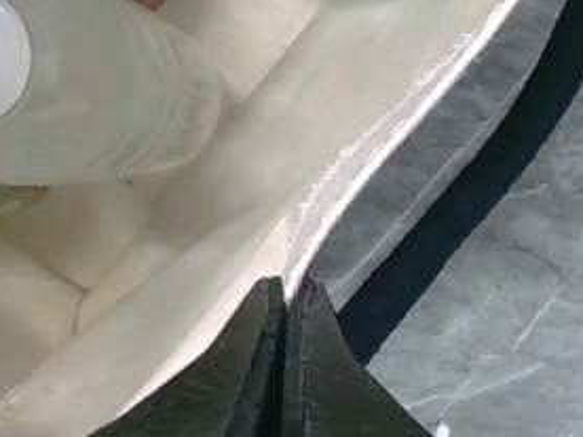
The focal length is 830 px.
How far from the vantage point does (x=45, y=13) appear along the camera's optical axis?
19.6 cm

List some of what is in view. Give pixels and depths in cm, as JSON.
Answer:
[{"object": "Pocari Sweat bottle", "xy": [30, 64], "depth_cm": 18.4}]

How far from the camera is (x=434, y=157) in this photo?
0.369 meters

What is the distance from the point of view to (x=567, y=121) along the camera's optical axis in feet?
1.191

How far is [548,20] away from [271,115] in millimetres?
129

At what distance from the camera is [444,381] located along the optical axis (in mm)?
378

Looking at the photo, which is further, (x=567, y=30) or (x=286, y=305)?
(x=567, y=30)

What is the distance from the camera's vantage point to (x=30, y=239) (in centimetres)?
35.9

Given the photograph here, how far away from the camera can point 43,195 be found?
0.357 metres

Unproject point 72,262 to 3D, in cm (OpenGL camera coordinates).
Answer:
(-9.5, -1.9, -36.6)

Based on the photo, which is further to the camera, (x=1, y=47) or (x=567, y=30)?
(x=567, y=30)

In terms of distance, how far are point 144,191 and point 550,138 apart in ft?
0.592

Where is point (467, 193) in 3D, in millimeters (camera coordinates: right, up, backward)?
(78, 11, -367)

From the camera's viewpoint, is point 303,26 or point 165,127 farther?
point 303,26

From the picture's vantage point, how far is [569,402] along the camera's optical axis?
0.374m

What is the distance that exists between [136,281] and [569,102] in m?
0.204

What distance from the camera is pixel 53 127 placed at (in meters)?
0.205

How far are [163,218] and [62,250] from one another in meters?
0.046
